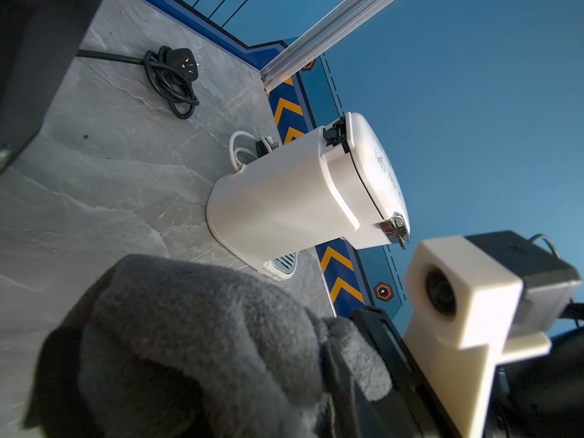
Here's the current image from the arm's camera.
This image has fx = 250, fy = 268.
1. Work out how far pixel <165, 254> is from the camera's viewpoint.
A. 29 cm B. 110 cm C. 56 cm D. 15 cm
A
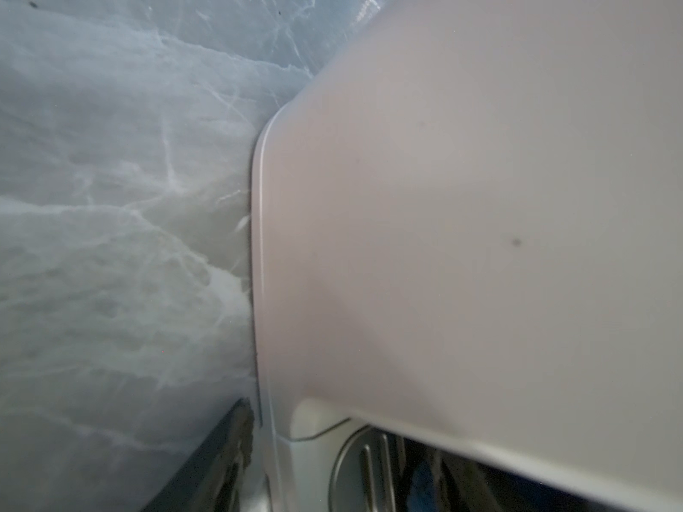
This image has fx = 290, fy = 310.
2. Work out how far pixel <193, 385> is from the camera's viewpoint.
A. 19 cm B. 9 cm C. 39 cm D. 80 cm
B
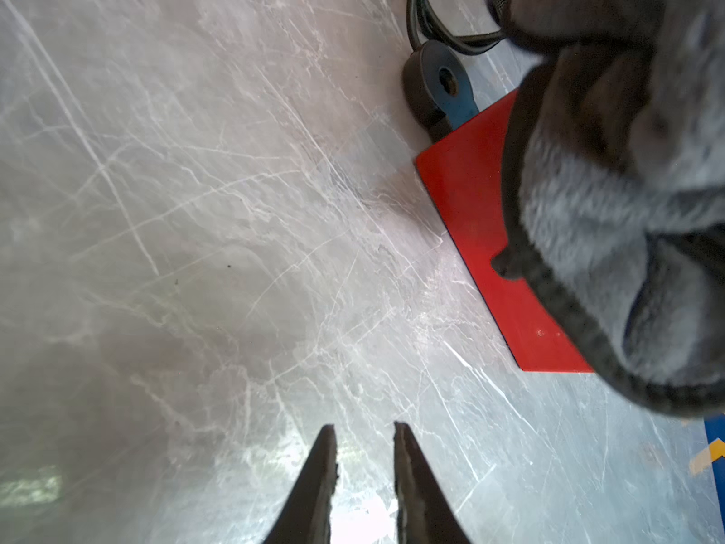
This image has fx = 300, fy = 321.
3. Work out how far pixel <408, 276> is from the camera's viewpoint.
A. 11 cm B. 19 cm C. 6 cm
B
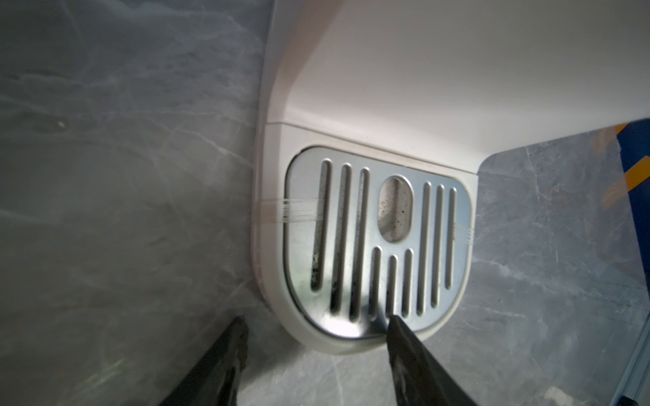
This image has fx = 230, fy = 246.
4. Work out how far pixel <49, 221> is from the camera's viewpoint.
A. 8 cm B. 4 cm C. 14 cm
A
